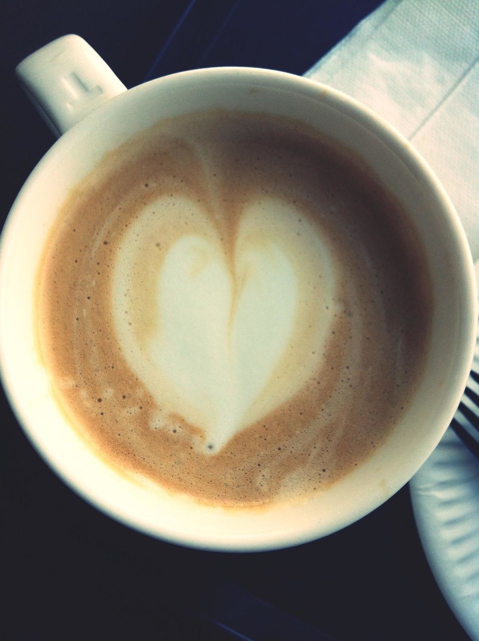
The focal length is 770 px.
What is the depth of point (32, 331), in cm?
17.4
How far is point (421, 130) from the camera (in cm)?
18.2
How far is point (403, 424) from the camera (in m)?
0.17
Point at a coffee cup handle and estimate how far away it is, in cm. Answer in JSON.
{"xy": [66, 82], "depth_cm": 15.9}
